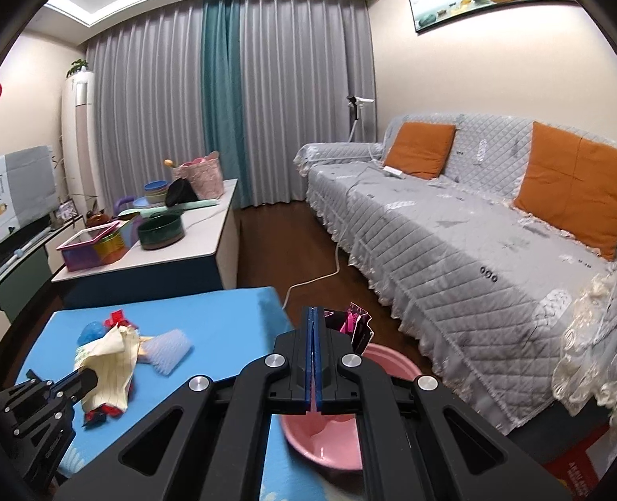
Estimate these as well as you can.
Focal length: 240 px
- distance camera to the point at (110, 318): 36.4 cm
- the point at (276, 275) z distance from camera: 122.5 cm
- dist the point at (404, 279) to the point at (276, 275): 69.6 cm
